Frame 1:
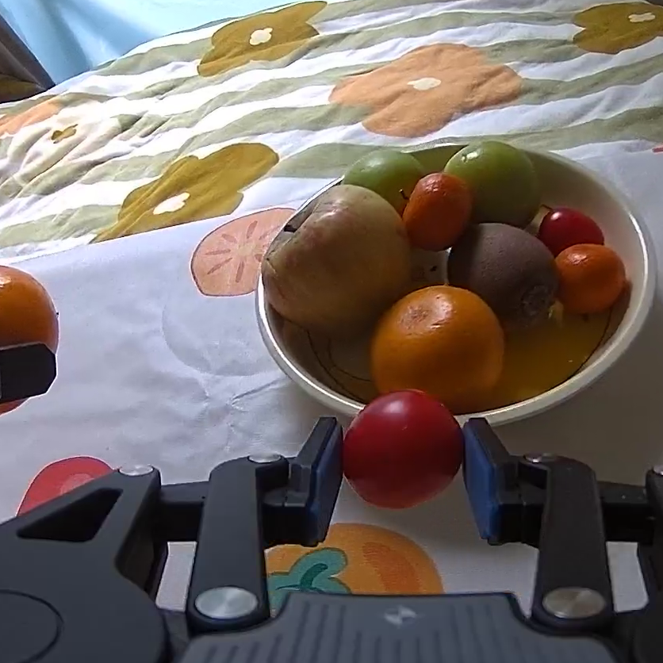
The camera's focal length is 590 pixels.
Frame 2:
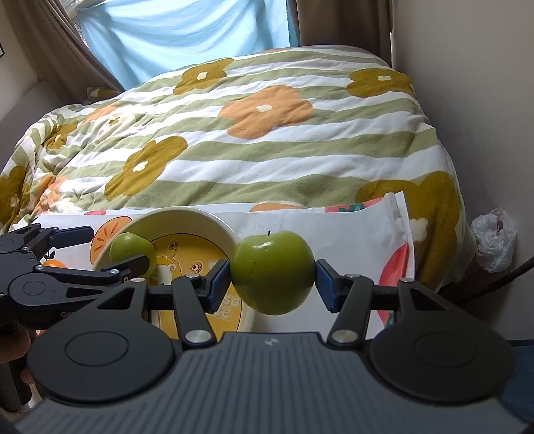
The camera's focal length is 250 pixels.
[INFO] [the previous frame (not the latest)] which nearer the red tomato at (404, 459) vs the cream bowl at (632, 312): red tomato
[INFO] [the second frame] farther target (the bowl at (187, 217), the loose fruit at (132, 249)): bowl
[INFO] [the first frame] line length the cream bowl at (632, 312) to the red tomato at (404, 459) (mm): 159
